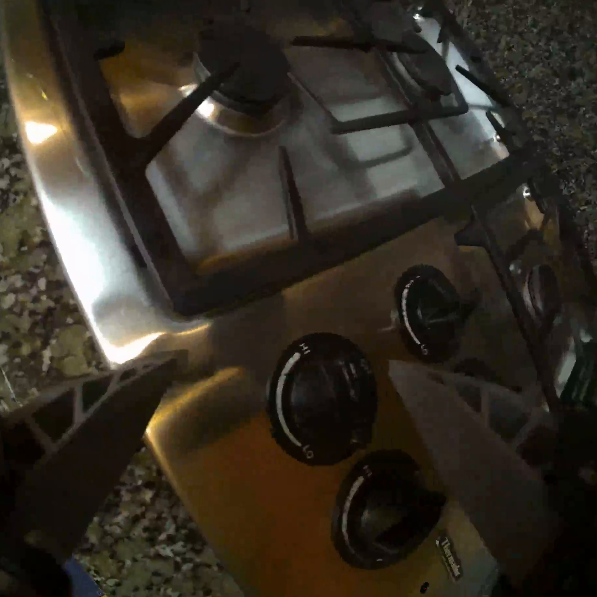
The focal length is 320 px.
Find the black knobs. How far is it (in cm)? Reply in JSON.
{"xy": [321, 399], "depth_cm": 15.6}
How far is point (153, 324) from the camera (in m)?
0.140
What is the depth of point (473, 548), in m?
0.186
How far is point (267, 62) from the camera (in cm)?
20.2
